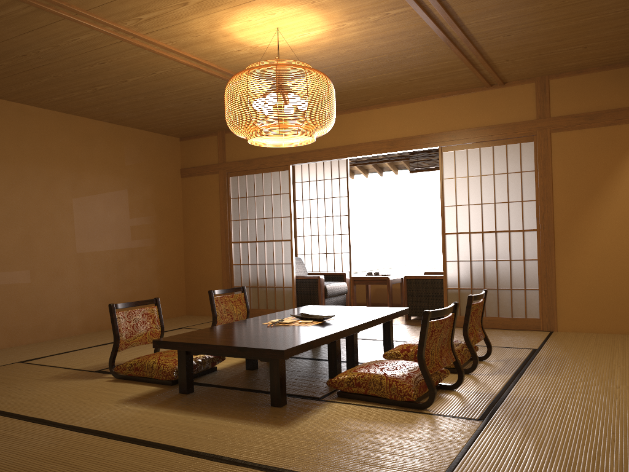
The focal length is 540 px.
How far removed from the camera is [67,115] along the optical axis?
614 centimetres

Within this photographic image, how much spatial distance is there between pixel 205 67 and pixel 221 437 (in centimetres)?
327

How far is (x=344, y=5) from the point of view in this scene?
360 cm

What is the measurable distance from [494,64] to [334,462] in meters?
3.96

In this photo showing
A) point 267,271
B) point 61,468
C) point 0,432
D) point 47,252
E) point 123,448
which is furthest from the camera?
point 267,271

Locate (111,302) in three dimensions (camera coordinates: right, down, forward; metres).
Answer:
(-2.45, 0.67, 6.58)

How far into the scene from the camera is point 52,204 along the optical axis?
19.5ft

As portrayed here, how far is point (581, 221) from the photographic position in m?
5.19

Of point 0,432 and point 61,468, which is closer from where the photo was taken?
point 61,468

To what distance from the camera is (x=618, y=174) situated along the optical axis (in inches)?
198

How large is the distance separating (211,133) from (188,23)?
3.64 metres

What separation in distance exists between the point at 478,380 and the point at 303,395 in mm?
1174

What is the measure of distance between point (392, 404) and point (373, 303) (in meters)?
5.02

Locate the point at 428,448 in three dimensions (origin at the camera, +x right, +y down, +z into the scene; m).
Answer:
(0.51, 0.90, 2.42)

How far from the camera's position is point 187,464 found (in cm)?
234

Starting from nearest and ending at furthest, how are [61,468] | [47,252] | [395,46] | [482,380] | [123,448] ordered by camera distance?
[61,468], [123,448], [482,380], [395,46], [47,252]

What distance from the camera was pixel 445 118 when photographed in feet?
19.1

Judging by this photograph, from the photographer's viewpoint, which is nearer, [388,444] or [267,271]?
[388,444]

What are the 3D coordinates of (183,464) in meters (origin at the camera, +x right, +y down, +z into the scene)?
(-0.56, 0.94, 2.35)

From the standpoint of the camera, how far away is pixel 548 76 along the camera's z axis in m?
5.31

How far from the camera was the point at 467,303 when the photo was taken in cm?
373

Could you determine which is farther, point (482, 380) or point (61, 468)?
point (482, 380)

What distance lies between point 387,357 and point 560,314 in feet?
7.49
